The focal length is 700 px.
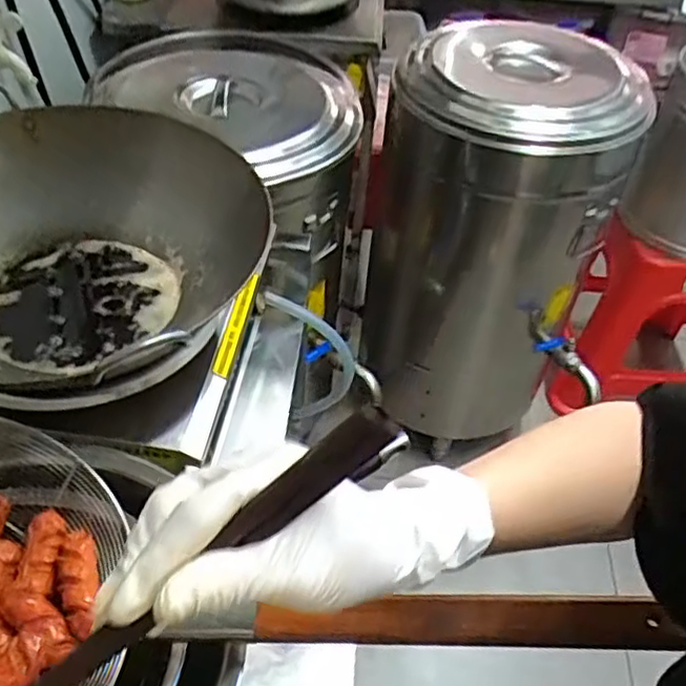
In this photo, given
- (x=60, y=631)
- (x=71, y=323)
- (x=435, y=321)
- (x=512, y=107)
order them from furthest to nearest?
(x=435, y=321) > (x=512, y=107) > (x=71, y=323) > (x=60, y=631)

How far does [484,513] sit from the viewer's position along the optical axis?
1.072 ft

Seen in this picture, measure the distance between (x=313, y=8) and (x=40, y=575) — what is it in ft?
4.078

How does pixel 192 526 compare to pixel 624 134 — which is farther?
pixel 624 134

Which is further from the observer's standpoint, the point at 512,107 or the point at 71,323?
the point at 512,107

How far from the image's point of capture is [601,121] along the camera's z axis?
3.860ft

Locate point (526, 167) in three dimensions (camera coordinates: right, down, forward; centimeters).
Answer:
(28.2, -26.3, 114.5)

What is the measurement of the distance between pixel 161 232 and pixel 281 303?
0.236 meters

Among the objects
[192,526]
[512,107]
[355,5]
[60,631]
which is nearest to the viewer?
[192,526]

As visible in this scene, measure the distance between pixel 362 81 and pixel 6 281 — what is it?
2.883 feet

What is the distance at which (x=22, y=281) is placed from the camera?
2.757 ft

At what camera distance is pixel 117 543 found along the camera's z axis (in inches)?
23.37

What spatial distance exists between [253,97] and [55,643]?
0.835 metres

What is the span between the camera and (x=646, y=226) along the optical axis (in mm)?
1441

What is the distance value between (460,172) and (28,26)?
2.309ft

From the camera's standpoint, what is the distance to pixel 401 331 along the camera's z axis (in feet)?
5.566

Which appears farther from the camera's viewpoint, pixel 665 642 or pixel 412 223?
pixel 412 223

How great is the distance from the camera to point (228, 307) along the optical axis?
77.4 centimetres

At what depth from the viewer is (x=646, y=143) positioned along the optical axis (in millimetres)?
1214

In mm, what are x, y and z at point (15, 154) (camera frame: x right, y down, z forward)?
(-403, -226, 881)

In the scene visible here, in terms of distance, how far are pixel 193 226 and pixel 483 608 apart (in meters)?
0.590

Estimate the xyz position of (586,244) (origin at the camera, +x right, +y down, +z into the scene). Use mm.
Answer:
(429, -167, 1298)

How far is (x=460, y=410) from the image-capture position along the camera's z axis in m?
1.792
